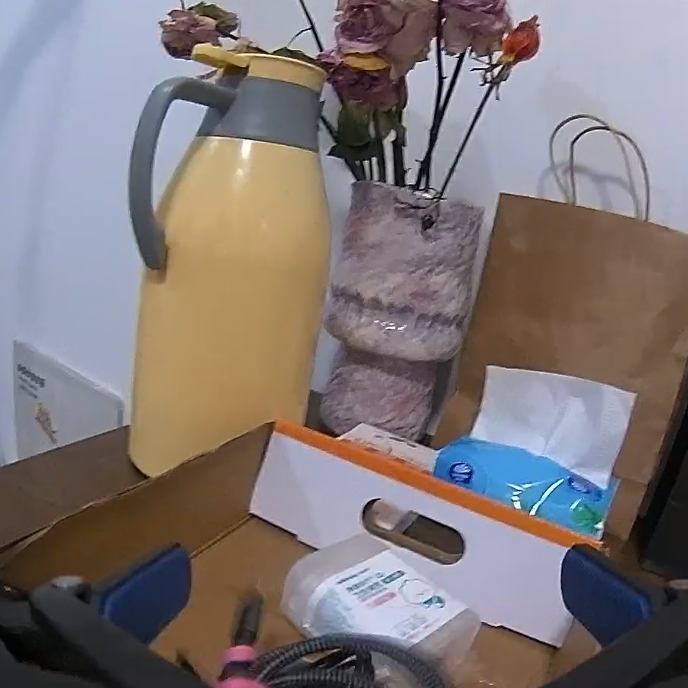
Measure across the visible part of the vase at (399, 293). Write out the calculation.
Actual size ≈ 21.3 cm
Endpoints: (370, 424), (422, 197)
Size in pixels = √((422 - 370)² + (424 - 197)²) = 233 px
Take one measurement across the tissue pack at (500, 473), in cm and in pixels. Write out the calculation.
Actual size ≈ 13.4 cm
Endpoints: (439, 453), (608, 510)
Size in pixels = √((608 - 439)² + (510 - 453)²) = 178 px
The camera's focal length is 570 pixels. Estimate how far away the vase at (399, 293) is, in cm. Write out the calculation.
Distance from the camera = focal length · actual size / size in pixels = 570 · 21.3 / 233 = 52.1 cm
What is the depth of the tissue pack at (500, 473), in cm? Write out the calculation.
Distance from the camera = focal length · actual size / size in pixels = 570 · 13.4 / 178 = 42.9 cm
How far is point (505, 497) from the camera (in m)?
0.386
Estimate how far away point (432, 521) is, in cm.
35.1
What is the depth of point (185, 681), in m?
0.062
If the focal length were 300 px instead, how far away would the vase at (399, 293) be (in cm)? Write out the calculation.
Distance from the camera = focal length · actual size / size in pixels = 300 · 21.3 / 233 = 27.4 cm
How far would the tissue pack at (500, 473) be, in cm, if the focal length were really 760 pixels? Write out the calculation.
Distance from the camera = focal length · actual size / size in pixels = 760 · 13.4 / 178 = 57.2 cm
